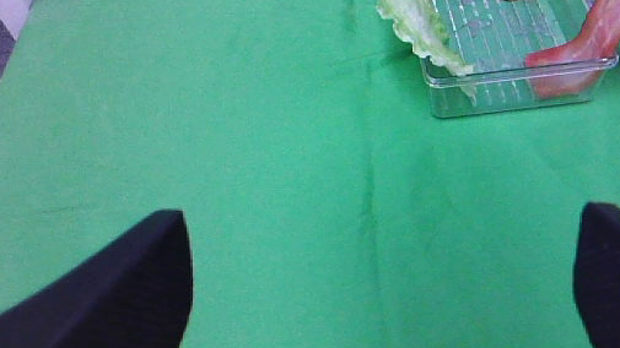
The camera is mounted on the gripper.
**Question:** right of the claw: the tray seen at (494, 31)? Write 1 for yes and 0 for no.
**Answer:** 1

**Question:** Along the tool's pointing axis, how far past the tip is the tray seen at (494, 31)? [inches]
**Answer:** 15.2

